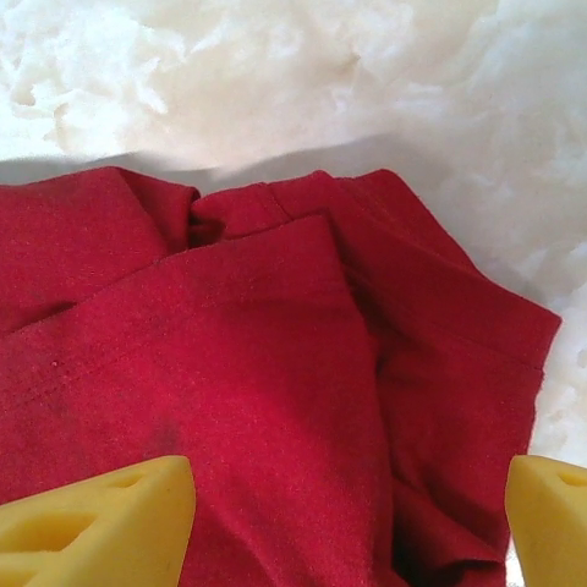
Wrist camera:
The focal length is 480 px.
> Compute the lateral displacement of the t-shirt at (263, 391) from the center of the fingertips.
The left/right displacement of the t-shirt at (263, 391) relative to the tool tip is 2.7 cm to the left.
> If the end effector travels 3 cm straight along where it's pointed, does it stop short of the t-shirt at (263, 391)?
Yes
